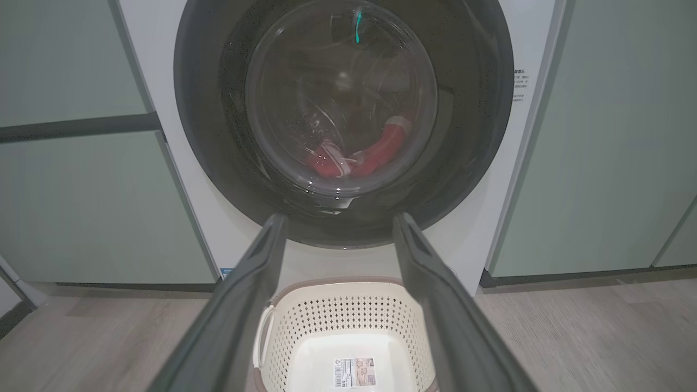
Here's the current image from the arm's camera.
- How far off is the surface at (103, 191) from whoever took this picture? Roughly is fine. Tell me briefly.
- 55 centimeters, roughly.
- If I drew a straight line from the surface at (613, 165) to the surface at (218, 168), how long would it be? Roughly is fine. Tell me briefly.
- About 74 centimeters, straight-line.
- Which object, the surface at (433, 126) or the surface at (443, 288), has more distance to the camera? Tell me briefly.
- Probably the surface at (433, 126).
